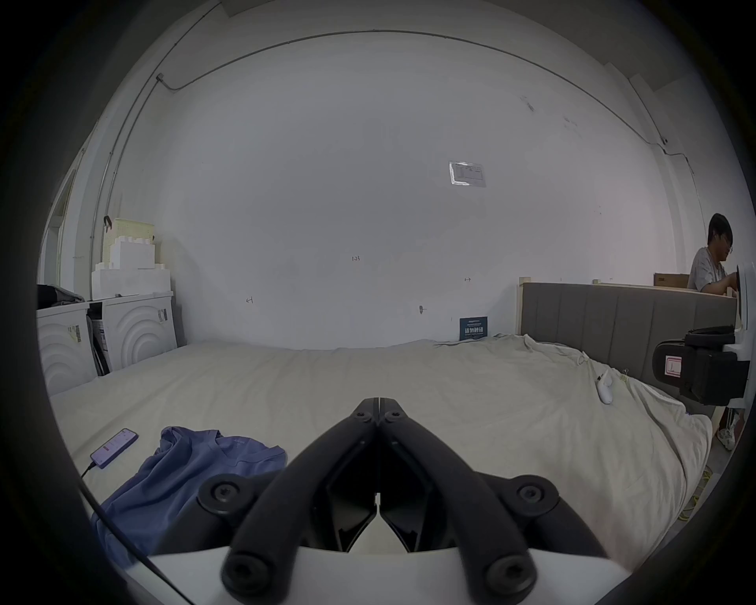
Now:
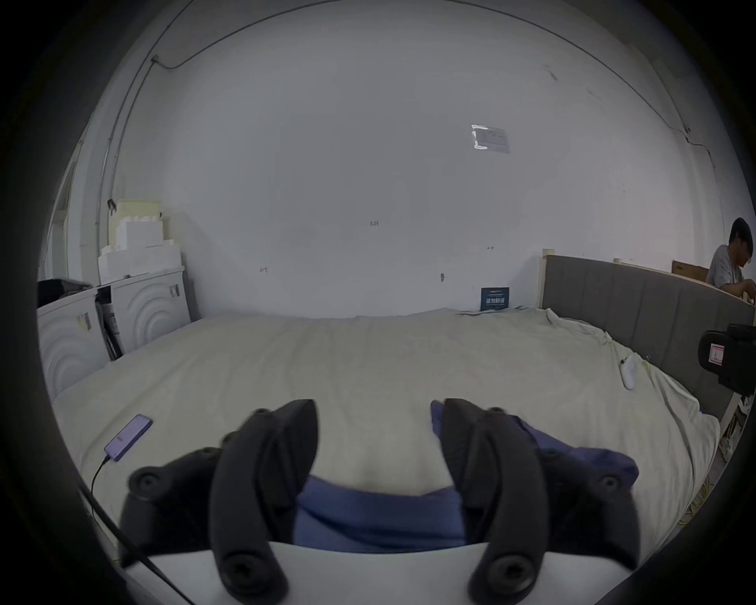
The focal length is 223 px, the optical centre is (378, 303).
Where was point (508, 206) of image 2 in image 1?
[484, 239]
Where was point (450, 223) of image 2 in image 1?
[428, 257]
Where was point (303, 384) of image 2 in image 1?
[283, 409]
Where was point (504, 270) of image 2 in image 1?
[482, 299]
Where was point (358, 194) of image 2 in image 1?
[341, 230]
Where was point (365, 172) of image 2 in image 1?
[348, 209]
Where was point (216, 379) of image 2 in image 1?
[201, 401]
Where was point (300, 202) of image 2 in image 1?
[286, 236]
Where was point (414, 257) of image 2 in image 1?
[393, 291]
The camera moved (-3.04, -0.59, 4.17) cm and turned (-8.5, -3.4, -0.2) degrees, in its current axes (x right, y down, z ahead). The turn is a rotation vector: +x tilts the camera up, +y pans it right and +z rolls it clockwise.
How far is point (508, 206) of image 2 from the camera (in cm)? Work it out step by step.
Same point in image 1: (484, 239)
Lens distortion: too large to triangulate
Estimated depth ≈ 100.6 cm
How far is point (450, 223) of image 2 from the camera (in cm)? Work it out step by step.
Same point in image 1: (428, 257)
Lens distortion: small
With the camera's turn undone = (428, 257) rotated by (8.5, 3.4, 0.2) degrees = (445, 220)
Disparity in x = 445 - 450 = -5 px, too small to triangulate
Estimated depth ≈ 105.3 cm
